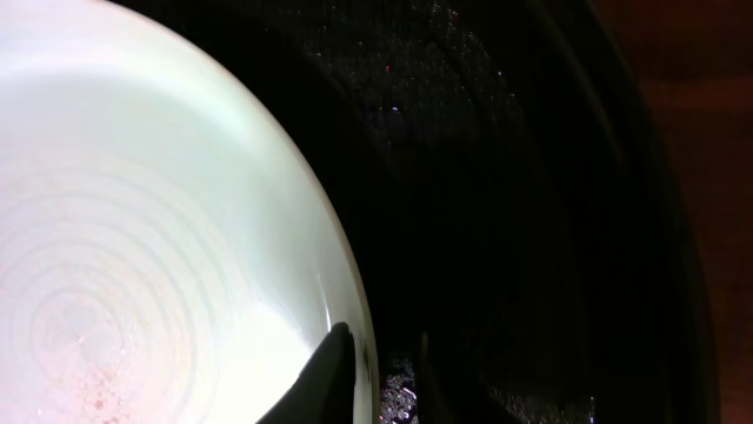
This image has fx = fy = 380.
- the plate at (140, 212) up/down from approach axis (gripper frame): You'd move 1 inch up.
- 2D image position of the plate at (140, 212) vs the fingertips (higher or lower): Higher.
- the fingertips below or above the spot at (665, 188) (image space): Below.
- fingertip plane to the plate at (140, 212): 1 inch.
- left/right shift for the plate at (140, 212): Left: 3 inches.
